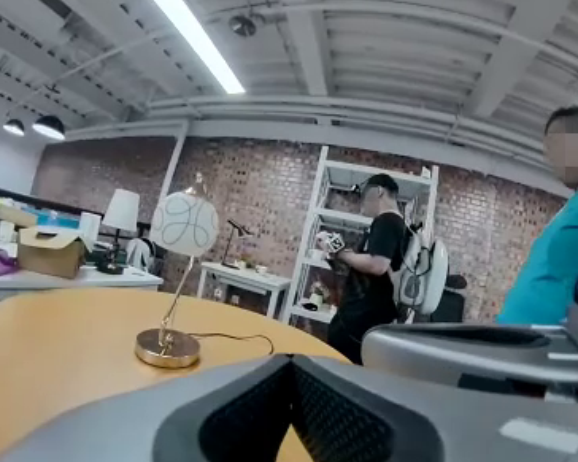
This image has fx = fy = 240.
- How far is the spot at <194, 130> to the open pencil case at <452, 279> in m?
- I can't find the open pencil case in this picture.
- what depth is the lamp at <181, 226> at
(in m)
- 0.40 m.
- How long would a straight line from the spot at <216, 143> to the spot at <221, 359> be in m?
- 3.09 m.
